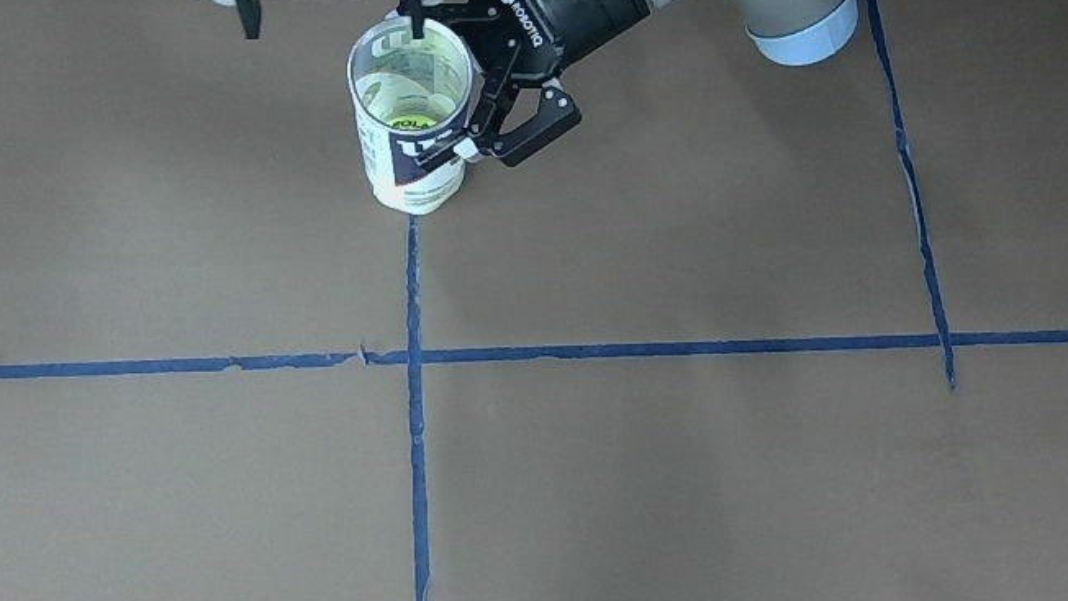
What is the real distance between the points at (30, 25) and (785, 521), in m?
0.708
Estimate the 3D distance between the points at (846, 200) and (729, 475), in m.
0.248
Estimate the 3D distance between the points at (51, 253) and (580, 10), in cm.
44.7
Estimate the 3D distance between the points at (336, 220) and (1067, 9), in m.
0.662
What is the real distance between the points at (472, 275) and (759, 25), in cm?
27.9
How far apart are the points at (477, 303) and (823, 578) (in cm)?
31.1
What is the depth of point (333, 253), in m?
0.867
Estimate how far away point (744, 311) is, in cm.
85.9
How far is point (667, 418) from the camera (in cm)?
82.3
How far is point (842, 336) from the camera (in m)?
0.854
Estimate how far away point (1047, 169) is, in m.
0.923
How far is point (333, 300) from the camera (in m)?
0.850
